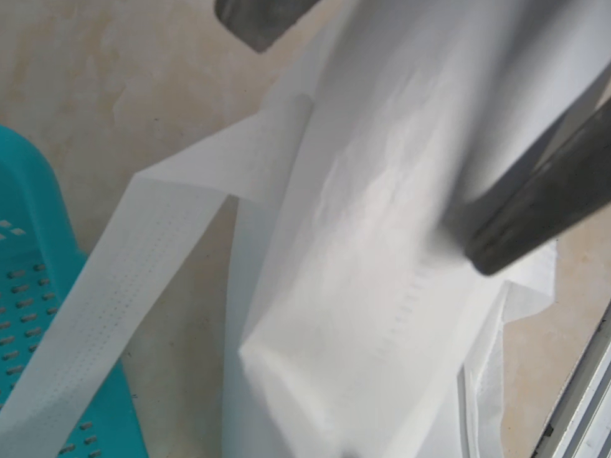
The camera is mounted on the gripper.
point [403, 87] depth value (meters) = 0.075
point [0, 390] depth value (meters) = 0.260
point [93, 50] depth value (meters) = 0.287
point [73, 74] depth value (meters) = 0.284
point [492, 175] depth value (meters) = 0.075
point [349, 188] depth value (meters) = 0.073
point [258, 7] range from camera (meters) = 0.077
